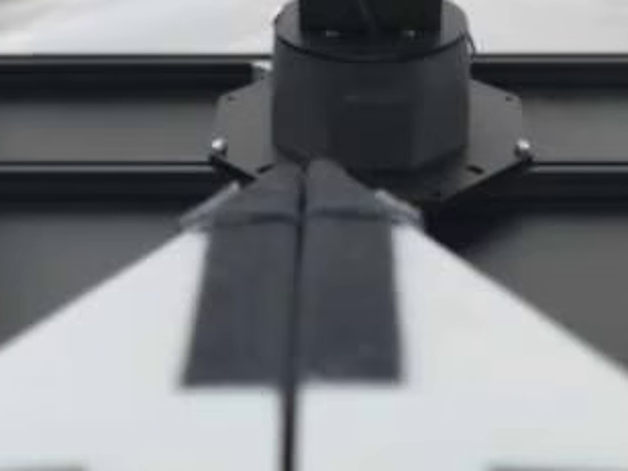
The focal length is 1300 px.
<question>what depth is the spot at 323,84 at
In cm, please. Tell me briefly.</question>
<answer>The spot at 323,84 sits 77.2 centimeters from the camera.</answer>
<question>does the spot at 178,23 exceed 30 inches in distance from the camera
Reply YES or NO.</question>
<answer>YES</answer>
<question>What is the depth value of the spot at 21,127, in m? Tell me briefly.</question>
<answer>The z-distance from the camera to the spot at 21,127 is 0.940 meters.</answer>
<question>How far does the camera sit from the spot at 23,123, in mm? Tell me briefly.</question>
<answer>In this image, the depth of the spot at 23,123 is roughly 943 millimeters.</answer>
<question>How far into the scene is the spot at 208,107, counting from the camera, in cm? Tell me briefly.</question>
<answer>The range from the camera to the spot at 208,107 is 96.9 centimeters.</answer>
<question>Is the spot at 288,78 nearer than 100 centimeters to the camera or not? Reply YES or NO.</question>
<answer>YES</answer>
